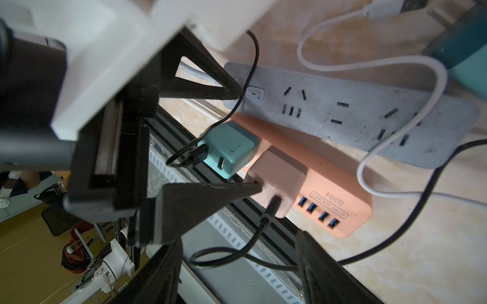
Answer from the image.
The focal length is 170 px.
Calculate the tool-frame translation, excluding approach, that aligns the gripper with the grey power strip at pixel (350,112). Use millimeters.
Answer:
It's 82 mm to the right and 53 mm up in the gripper's frame.
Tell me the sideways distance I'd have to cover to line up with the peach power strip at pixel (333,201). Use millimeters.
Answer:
85 mm to the right, more or less.
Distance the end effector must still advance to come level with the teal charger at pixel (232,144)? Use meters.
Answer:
0.072 m or so.
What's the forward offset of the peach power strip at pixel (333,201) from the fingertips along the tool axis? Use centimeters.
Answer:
Estimated 5.6 cm.
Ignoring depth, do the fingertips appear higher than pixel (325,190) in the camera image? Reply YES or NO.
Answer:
NO.
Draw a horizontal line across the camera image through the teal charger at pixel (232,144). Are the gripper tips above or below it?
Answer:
In the camera image, the gripper tips are below the teal charger at pixel (232,144).
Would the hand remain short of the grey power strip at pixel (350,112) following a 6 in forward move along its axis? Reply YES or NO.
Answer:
NO.
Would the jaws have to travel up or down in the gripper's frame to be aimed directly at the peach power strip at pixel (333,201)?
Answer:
Shift down.
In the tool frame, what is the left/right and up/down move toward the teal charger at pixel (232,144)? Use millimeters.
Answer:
Aligning the claw with the teal charger at pixel (232,144) in the end effector's frame takes 6 mm to the left and 24 mm up.
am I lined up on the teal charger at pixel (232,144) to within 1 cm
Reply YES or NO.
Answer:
NO.
